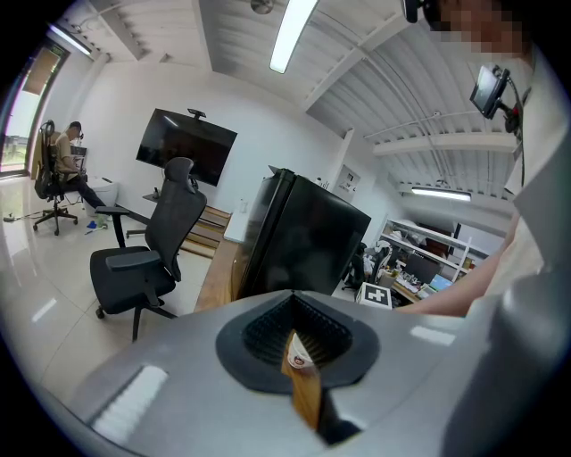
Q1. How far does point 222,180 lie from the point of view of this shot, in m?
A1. around 1.776 m

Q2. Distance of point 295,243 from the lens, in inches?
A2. around 15.2 in

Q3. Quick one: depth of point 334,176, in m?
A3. around 2.155 m

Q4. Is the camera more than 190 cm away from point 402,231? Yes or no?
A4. yes

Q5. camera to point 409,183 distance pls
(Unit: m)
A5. around 2.707 m

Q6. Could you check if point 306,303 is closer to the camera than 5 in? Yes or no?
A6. yes

